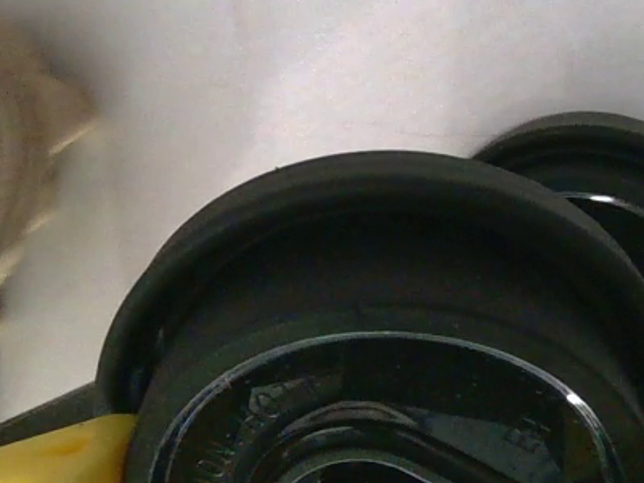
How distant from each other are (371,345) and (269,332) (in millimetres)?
13

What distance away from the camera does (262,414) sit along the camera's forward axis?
0.267 ft

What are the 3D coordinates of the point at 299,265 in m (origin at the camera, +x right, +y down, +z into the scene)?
(-0.003, 0.003, 0.080)

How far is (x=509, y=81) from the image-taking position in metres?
0.18

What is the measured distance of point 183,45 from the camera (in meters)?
0.22

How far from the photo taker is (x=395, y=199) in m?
0.08

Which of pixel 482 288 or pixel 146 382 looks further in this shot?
pixel 146 382

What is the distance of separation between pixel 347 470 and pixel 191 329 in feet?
0.09

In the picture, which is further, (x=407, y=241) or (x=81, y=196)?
(x=81, y=196)

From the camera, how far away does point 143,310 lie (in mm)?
90

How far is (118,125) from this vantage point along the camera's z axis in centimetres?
24.0

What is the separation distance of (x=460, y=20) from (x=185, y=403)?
0.469 feet

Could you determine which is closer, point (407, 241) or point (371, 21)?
point (407, 241)

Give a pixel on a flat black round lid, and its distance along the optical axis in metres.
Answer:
[387, 430], 0.080 metres

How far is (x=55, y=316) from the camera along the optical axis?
27.7cm

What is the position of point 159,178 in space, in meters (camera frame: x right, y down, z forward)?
(-0.059, -0.023, 0.238)

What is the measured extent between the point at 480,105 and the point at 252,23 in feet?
0.26

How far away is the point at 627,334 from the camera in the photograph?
0.09 meters
